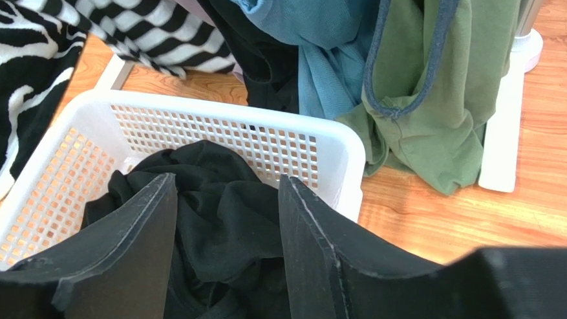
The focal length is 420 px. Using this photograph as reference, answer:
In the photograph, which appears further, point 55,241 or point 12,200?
point 55,241

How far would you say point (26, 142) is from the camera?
58.1 cm

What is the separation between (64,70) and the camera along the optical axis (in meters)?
0.637

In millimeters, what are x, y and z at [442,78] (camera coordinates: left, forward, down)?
(-127, 354, -66)

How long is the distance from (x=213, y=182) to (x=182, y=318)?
0.443ft

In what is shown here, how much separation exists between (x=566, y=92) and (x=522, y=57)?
2.31 inches

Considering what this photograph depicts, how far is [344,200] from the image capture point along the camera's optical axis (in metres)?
0.356

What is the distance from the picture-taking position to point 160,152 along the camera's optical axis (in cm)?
48.6

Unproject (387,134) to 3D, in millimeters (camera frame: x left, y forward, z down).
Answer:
(-97, 414, -24)

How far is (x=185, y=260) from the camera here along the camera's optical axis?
40.8cm

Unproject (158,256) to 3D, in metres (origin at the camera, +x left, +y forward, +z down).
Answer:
(0.032, 0.106, 0.025)

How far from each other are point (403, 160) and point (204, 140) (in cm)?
21.1

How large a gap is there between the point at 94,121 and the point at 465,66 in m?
0.393

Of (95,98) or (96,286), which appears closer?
(96,286)

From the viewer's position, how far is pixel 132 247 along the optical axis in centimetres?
8.4

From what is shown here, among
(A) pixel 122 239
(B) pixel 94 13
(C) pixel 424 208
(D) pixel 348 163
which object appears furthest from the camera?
(C) pixel 424 208

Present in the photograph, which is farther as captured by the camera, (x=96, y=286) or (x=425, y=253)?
(x=425, y=253)

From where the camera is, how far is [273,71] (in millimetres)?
444

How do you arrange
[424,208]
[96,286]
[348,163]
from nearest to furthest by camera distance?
1. [96,286]
2. [348,163]
3. [424,208]

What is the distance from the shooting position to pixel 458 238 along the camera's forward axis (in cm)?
43.3

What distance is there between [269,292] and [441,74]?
0.241 m

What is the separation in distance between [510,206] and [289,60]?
0.262m

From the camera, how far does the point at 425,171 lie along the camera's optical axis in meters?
0.441
